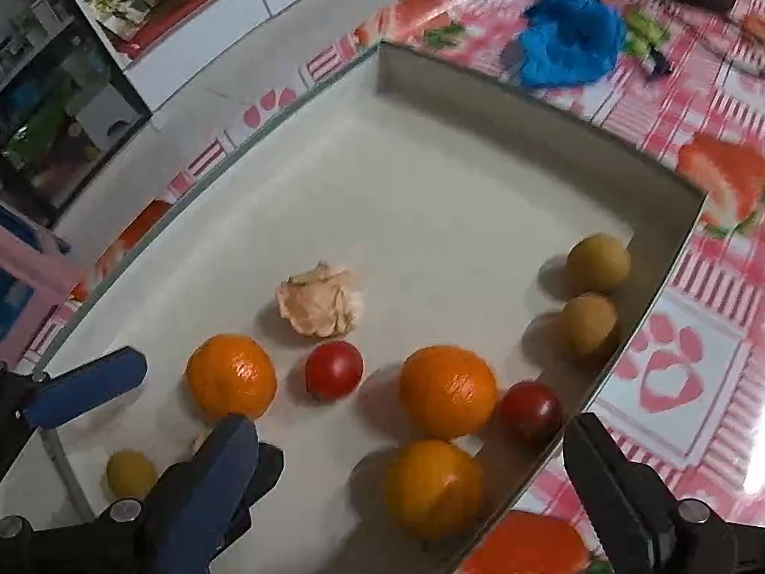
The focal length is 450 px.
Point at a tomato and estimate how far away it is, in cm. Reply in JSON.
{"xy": [530, 411], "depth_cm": 15.1}
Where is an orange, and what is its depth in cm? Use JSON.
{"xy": [434, 488], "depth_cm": 13.4}
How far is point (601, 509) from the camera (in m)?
0.079
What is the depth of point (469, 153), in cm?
23.6
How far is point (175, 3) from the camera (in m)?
1.142
